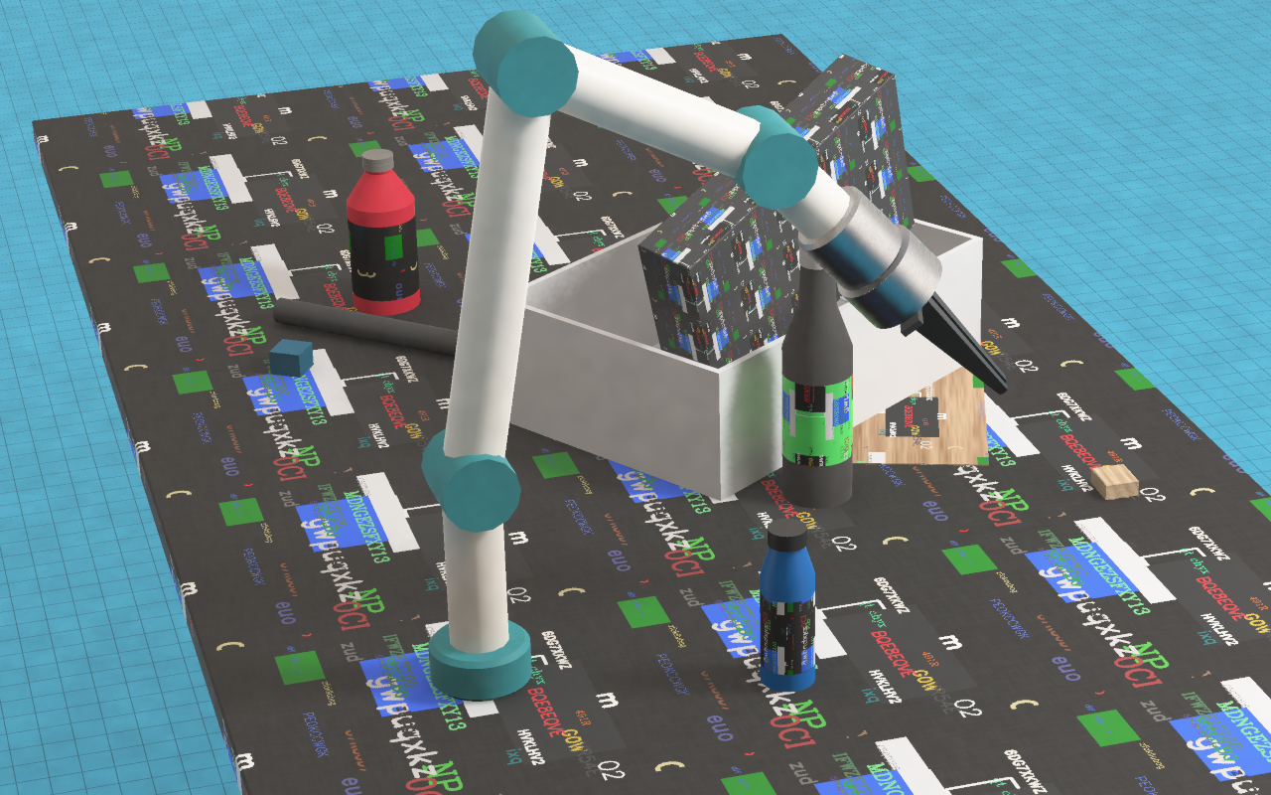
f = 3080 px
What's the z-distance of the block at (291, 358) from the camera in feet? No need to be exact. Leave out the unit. 9
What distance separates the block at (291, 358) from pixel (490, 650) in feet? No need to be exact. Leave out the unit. 2
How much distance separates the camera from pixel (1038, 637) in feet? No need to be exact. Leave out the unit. 8
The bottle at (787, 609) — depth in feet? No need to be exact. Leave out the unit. 8
